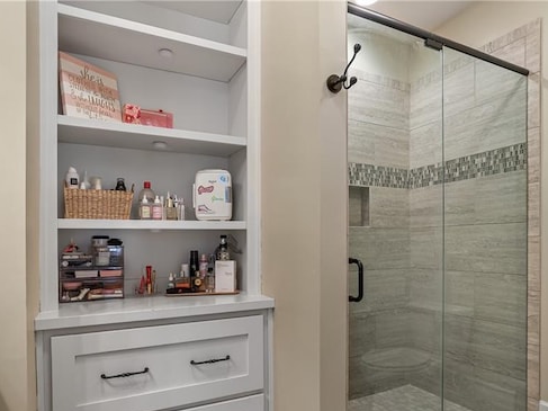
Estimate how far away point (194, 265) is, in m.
1.894
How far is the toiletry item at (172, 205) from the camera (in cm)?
179.3
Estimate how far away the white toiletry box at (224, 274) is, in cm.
181.3
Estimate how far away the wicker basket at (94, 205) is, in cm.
157.1
